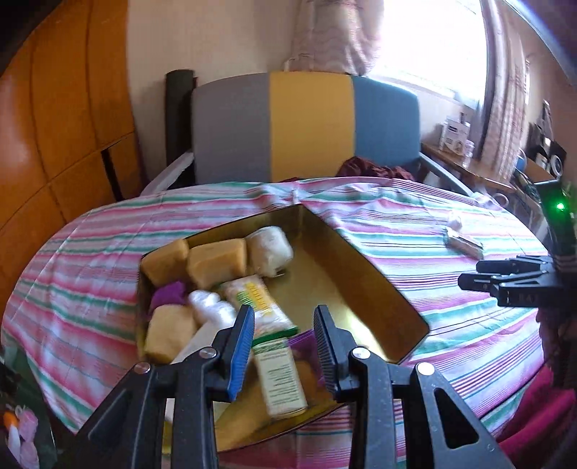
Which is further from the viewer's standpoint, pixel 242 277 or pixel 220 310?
pixel 242 277

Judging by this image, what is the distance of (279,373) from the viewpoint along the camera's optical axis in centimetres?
17.1

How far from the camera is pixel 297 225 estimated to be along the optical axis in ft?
1.220

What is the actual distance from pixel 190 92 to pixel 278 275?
110.7 centimetres

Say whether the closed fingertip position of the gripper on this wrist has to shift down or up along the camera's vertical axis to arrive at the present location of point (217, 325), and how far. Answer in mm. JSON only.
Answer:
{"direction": "down", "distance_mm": 41}

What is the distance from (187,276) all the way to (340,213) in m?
0.308

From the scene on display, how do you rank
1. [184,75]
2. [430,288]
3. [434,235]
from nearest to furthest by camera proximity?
1. [430,288]
2. [434,235]
3. [184,75]

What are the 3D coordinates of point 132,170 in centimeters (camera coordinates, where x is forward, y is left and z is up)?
(104.6, 91.0, 49.5)

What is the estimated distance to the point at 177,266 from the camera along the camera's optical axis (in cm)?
28.0

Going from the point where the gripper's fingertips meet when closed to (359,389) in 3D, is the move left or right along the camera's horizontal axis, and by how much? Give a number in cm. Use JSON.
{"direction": "right", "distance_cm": 2.7}

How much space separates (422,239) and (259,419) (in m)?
0.412

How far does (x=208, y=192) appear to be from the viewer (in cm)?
50.6

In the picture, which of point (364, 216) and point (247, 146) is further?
point (247, 146)

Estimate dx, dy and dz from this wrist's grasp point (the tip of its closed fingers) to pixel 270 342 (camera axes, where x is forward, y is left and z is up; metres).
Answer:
(0.065, 0.012, -0.050)

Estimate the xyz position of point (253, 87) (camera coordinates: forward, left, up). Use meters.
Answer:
(0.789, 0.135, 0.736)

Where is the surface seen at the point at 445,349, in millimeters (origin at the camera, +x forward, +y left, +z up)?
(204, -204, -122)

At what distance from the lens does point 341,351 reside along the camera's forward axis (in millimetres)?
78

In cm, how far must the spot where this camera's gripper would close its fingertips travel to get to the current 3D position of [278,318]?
10.8

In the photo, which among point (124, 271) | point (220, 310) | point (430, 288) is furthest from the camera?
point (124, 271)

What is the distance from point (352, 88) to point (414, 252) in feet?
2.826

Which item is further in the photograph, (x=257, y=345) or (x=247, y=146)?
(x=247, y=146)

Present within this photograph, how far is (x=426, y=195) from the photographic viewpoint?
1.638 feet

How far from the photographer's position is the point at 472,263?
32.5 cm

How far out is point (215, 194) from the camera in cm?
50.1

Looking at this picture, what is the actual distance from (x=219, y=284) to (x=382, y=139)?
985mm

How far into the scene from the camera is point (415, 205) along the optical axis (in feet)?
1.552

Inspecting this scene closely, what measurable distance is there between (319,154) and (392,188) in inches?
21.20
